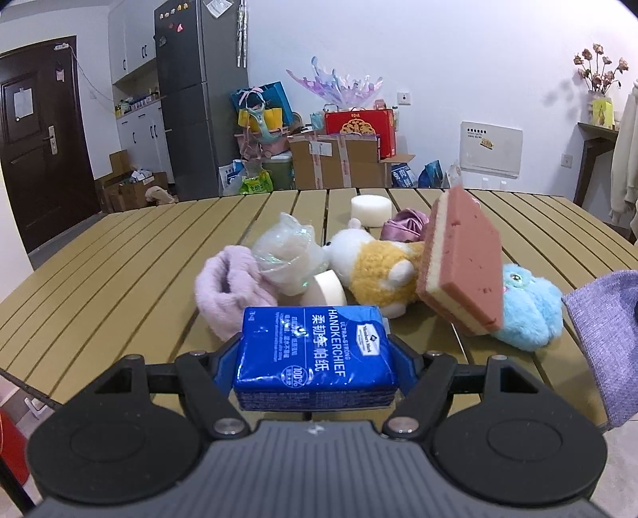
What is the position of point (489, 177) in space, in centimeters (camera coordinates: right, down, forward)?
(113.3, -58.9, 166.7)

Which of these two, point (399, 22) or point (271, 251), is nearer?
point (271, 251)

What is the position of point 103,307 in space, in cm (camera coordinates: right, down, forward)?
(-25.6, 4.9, 28.6)

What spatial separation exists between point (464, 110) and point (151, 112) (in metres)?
2.690

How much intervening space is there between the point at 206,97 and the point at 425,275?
6.918 feet

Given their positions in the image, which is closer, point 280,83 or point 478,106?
point 478,106

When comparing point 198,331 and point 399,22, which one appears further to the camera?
point 399,22

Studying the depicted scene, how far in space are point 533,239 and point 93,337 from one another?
22.71 inches

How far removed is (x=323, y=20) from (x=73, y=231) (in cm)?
296.0

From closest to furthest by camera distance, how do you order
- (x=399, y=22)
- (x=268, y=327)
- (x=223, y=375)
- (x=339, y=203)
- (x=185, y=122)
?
(x=223, y=375), (x=268, y=327), (x=339, y=203), (x=399, y=22), (x=185, y=122)

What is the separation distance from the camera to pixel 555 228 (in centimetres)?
38.5

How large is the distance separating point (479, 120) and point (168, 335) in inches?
80.04

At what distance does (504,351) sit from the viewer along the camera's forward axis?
0.196 metres

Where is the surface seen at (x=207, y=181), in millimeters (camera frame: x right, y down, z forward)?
(-814, -629, 2051)

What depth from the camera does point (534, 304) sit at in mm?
194

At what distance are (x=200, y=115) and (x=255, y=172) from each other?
0.594 metres

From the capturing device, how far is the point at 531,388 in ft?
0.220

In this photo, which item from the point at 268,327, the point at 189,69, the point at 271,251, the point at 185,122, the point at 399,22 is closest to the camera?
the point at 268,327

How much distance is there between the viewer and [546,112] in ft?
4.239

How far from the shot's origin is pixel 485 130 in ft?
5.111

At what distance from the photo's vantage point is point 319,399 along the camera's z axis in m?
0.114

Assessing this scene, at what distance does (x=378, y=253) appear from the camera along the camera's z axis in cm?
22.9

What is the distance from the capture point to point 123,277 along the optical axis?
13.63 inches
